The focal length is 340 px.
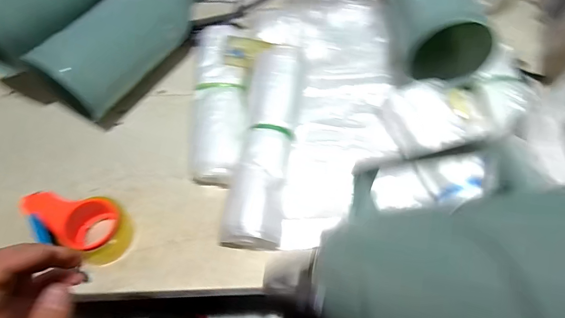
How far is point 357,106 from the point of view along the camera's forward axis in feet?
2.162

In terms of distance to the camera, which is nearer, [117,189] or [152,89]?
[117,189]

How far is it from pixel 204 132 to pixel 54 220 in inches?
10.80

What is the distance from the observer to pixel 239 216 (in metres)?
0.508

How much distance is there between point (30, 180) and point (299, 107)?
499 millimetres

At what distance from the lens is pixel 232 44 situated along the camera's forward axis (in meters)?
0.708

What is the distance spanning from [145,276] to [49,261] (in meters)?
0.311

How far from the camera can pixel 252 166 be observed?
54.0cm

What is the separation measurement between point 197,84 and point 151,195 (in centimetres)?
24.7

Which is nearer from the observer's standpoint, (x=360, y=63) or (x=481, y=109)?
(x=481, y=109)

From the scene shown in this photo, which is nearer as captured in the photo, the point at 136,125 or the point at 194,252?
the point at 194,252

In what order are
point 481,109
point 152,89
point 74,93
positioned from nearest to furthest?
1. point 74,93
2. point 481,109
3. point 152,89

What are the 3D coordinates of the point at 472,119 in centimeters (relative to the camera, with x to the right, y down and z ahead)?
(36.9, -7.7, 66.0)

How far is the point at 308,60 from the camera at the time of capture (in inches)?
28.83

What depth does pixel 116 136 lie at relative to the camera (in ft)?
2.099

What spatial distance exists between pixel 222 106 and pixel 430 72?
0.445 metres

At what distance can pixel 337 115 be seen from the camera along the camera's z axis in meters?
0.652

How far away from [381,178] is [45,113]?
0.673 meters

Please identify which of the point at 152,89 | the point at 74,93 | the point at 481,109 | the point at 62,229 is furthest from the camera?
the point at 152,89

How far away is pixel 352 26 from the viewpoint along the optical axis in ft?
2.502

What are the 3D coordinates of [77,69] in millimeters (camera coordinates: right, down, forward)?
(-357, -155, 582)

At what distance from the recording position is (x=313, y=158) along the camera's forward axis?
2.005 ft

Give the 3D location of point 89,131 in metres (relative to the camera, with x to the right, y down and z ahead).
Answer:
(-0.370, -0.052, 0.641)
